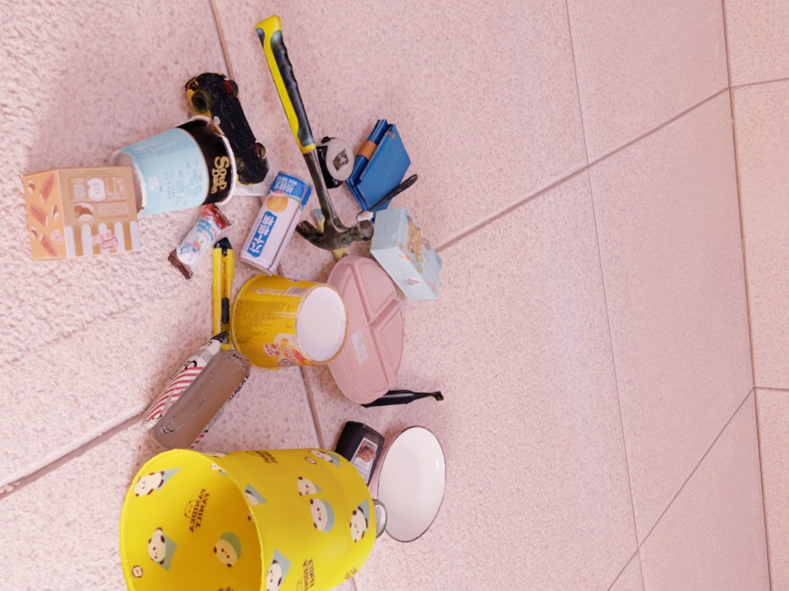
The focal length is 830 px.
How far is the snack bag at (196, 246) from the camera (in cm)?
105.6
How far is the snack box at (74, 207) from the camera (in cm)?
90.6
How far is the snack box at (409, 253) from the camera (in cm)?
132.0
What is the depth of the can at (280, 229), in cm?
111.8
